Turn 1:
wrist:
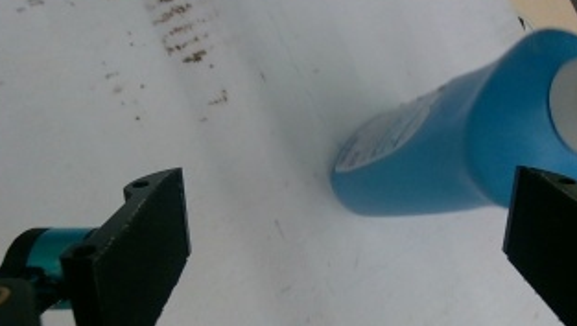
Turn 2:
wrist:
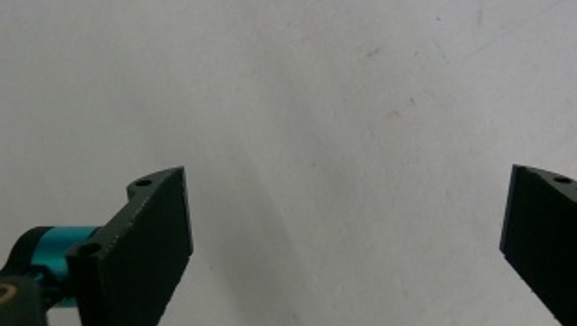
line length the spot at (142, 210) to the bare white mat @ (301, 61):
4.3 inches
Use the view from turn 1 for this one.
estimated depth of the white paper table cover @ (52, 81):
10.1 inches
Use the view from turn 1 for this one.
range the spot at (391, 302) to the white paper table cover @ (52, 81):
10.7 inches
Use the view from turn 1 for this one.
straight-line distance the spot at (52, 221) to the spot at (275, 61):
7.0 inches
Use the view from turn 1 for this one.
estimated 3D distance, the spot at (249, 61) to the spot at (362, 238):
5.9 inches
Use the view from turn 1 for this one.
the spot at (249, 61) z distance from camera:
11.2 inches
